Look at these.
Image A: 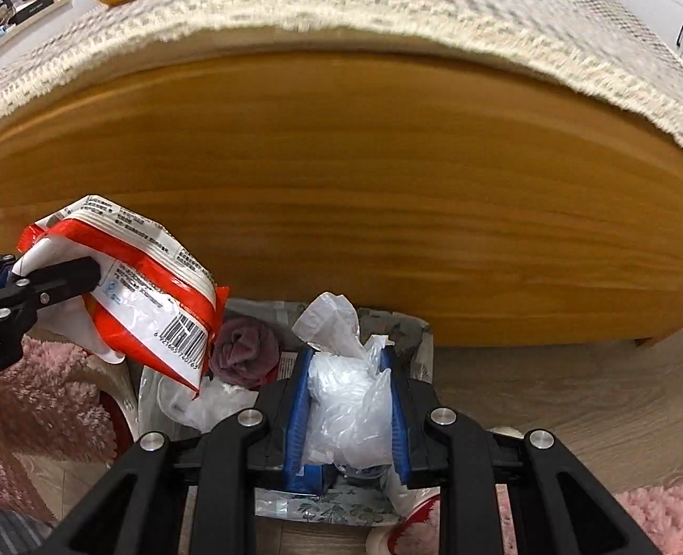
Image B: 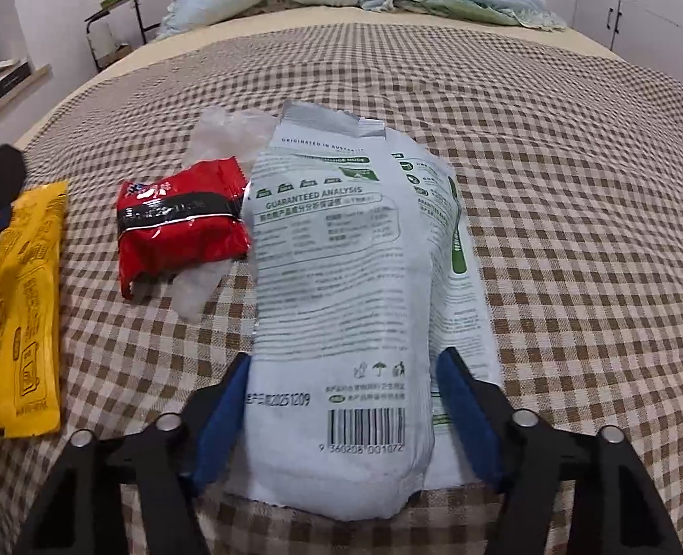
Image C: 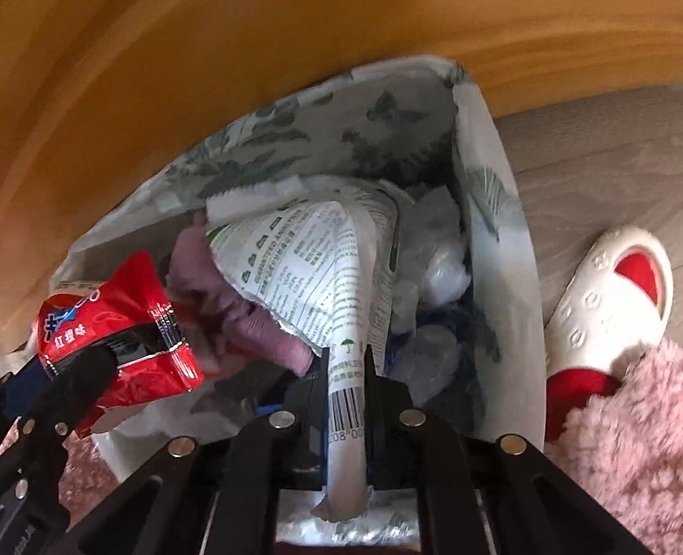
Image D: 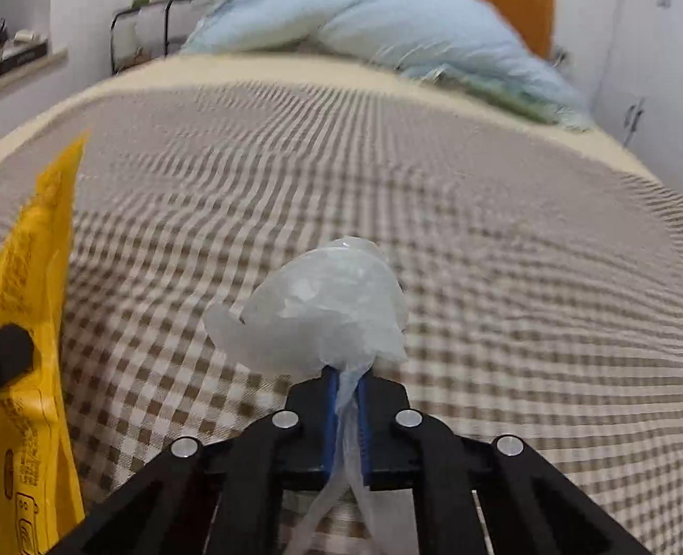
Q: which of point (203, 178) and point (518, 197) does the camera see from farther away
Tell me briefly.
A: Comparing how far point (203, 178) and point (518, 197) are from the camera, the farther is point (518, 197).
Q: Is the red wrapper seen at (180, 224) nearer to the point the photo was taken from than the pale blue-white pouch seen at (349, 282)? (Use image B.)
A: no
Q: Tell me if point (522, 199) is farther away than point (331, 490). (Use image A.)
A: no
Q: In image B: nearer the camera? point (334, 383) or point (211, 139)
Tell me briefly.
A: Point (334, 383) and point (211, 139) differ in depth, and the closer of them is point (334, 383).
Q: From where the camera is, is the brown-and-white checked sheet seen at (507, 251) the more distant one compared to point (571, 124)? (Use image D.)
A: no
